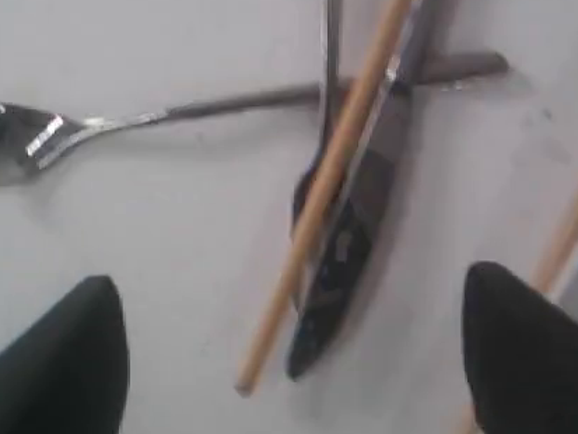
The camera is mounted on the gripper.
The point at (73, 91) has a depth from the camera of 262 millimeters.
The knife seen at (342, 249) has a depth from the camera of 254 millimeters.
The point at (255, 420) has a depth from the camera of 256 millimeters.
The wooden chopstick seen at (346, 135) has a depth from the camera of 249 millimeters.
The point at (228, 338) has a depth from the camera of 257 millimeters.
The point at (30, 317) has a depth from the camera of 258 millimeters.
